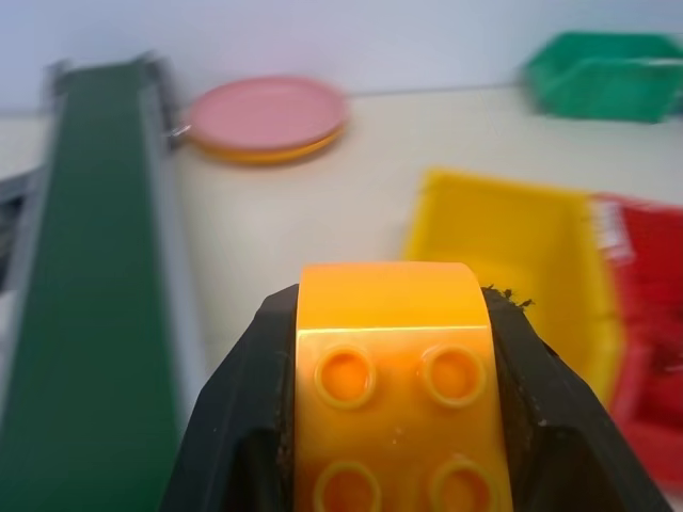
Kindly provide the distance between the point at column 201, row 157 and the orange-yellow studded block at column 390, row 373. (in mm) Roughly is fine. 469
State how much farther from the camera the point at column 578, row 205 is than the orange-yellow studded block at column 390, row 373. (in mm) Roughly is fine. 218
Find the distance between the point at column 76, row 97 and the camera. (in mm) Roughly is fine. 459
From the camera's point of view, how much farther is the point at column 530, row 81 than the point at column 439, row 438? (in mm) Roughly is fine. 501
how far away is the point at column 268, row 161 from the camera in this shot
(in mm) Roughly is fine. 461
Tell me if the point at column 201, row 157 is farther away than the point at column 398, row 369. yep
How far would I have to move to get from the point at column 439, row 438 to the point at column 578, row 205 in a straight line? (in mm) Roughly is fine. 274
